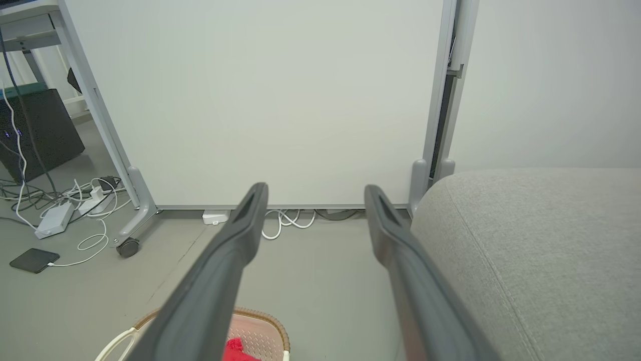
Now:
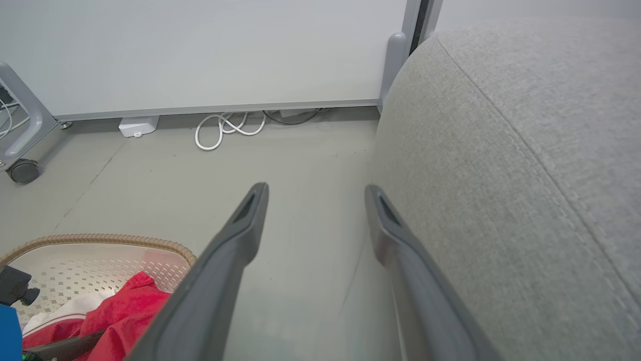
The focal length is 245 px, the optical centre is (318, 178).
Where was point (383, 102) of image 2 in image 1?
[412, 208]
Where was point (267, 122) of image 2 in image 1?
[316, 217]
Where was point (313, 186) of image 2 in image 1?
[355, 275]
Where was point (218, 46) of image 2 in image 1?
[289, 166]
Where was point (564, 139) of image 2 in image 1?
[507, 263]
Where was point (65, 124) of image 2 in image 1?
[158, 210]
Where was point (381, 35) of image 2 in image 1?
[407, 159]
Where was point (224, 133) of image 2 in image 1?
[282, 225]
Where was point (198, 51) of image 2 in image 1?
[275, 169]
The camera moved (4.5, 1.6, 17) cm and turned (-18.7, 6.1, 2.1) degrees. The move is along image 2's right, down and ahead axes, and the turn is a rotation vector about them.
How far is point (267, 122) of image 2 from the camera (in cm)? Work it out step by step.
Same point in image 1: (316, 217)
Lens distortion: small
Without the rotation = (316, 217) rotated by (18.7, -6.1, -2.1) degrees = (289, 137)
Parallax in x = 289 − 267 = 22 px
Pixels from centre = 289 − 318 = -29 px
Depth = (focal length × move right − pixels from centre × move ahead) ÷ parallax = (245 × 4.5 − (-29) × 17) ÷ 22 = (1102.5 − (-493)) ÷ 22 = 1595.5 ÷ 22 = 72.5 cm
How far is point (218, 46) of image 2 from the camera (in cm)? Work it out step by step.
Same point in image 1: (289, 166)
Lens distortion: small
Without the rotation = (289, 166) rotated by (18.7, -6.1, -2.1) degrees = (257, 82)
Parallax in x = 257 − 218 = 39 px
Pixels from centre = 257 − 318 = -61 px
Depth = (focal length × move right − pixels from centre × move ahead) ÷ parallax = (245 × 4.5 − (-61) × 17) ÷ 39 = (1102.5 − (-1037)) ÷ 39 = 2139.5 ÷ 39 = 54.9 cm
